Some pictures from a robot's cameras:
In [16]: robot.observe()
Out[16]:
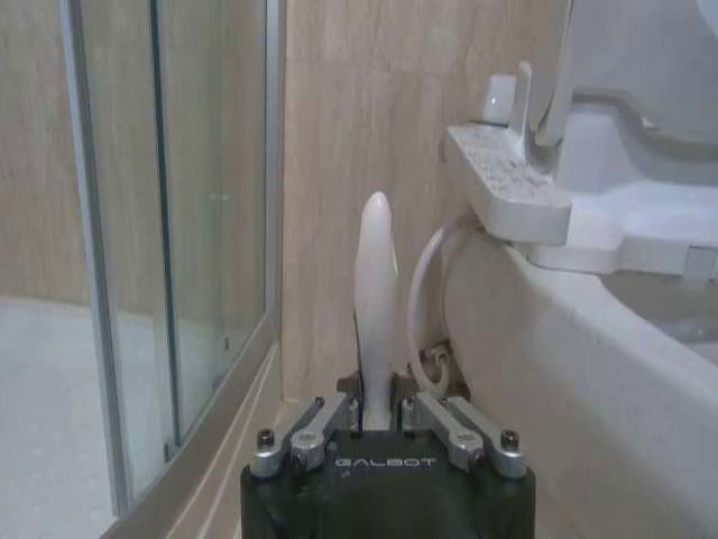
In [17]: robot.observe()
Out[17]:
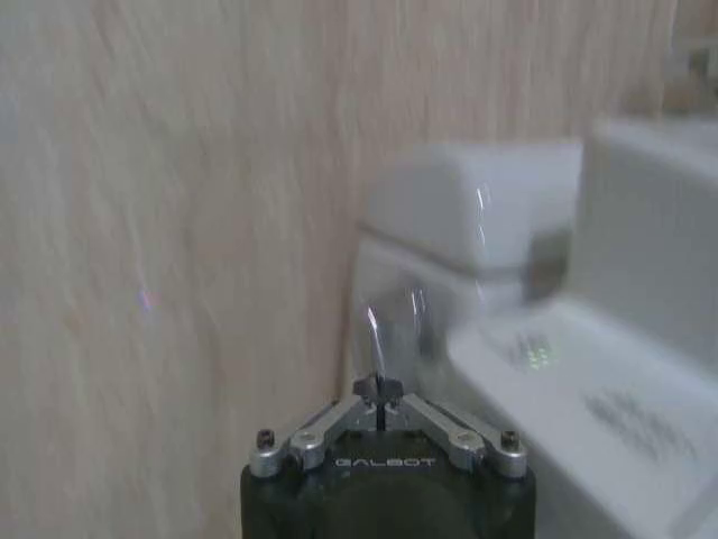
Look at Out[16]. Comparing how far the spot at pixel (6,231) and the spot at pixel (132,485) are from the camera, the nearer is the spot at pixel (132,485).
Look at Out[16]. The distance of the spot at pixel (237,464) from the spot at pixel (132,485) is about 238 millimetres.
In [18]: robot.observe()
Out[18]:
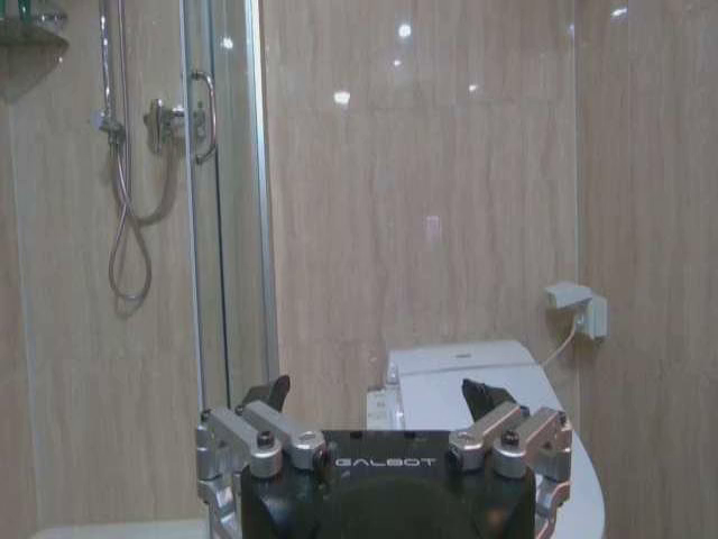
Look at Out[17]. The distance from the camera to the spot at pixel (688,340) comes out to 155 millimetres.
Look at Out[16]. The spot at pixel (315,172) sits 720 millimetres from the camera.
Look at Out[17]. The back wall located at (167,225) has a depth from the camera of 291 millimetres.
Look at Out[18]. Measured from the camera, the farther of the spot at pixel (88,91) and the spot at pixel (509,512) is the spot at pixel (88,91).
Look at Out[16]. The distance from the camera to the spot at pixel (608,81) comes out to 397 millimetres.
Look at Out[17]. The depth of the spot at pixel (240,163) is 312 millimetres.
